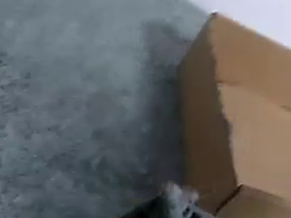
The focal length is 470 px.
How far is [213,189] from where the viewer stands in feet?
0.784

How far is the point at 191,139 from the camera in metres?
0.286

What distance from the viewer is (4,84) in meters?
0.260

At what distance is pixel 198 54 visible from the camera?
0.319 metres

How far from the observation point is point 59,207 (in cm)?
22.4

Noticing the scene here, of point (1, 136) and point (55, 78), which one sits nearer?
point (1, 136)

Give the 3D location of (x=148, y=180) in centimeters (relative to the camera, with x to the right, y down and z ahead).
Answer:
(0.2, 4.0, 26.2)

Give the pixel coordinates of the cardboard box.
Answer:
(232, 153)

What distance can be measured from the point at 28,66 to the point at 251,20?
0.228m

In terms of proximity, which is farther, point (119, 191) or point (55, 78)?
point (55, 78)

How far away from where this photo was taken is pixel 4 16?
296 mm

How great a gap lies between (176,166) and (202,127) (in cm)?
2.8

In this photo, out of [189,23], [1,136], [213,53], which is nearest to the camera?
[1,136]

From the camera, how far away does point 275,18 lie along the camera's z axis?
42.2cm

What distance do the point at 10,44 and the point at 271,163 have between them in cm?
18.6

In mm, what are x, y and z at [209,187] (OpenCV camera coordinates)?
(33, 41, 244)

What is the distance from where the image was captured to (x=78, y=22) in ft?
1.074

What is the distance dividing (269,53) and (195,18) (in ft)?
0.299
